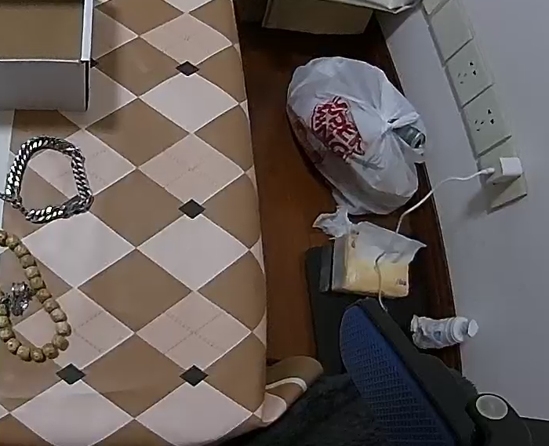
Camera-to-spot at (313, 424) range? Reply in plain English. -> Relative to the camera, the spot at (313, 424) sits at a depth of 351 millimetres.
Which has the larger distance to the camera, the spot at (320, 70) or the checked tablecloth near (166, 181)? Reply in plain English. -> Of the spot at (320, 70) and the checked tablecloth near (166, 181), the one farther from the camera is the spot at (320, 70).
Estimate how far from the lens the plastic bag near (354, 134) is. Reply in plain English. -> The plastic bag near (354, 134) appears at a camera distance of 748 millimetres.
